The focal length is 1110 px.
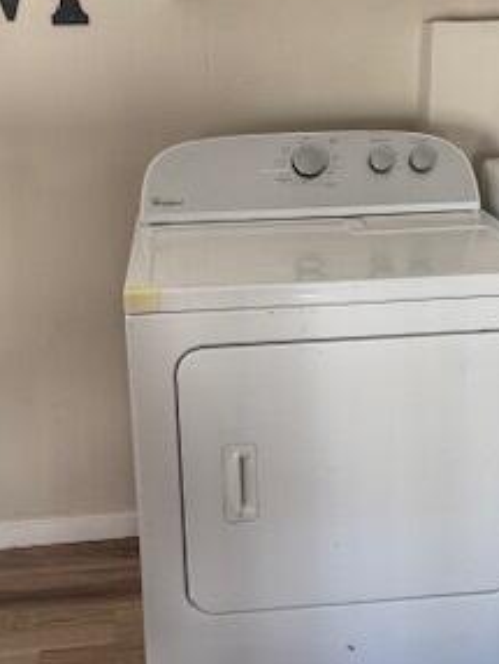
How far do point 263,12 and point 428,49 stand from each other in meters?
0.38

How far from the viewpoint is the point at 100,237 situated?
2.56 metres

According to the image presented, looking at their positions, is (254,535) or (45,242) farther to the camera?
(45,242)

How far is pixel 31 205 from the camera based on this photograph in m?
2.52

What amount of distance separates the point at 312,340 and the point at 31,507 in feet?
3.89

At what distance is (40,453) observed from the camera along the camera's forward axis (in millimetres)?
2681

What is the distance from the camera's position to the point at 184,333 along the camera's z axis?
1.77 meters

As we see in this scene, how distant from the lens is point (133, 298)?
175cm

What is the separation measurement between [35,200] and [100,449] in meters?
0.62

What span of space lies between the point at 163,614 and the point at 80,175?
3.48 feet

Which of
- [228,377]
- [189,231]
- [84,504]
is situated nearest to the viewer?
[228,377]

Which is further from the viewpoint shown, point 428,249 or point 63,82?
point 63,82

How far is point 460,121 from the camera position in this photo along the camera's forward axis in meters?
2.49

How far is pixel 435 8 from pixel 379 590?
1.31m

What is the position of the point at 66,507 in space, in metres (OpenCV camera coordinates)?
(-0.44, 0.42, 2.72)

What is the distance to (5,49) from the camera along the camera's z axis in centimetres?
242

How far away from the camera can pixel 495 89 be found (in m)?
2.47

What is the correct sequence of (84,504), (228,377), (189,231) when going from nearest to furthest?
(228,377)
(189,231)
(84,504)

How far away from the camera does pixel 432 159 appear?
7.67ft

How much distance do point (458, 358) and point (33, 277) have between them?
1135 millimetres

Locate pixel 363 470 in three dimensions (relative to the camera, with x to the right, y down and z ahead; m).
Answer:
(0.19, 0.23, 1.86)

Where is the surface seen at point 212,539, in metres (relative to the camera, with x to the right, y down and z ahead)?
(-0.06, 0.35, 1.86)

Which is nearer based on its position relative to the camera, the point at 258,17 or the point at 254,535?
the point at 254,535
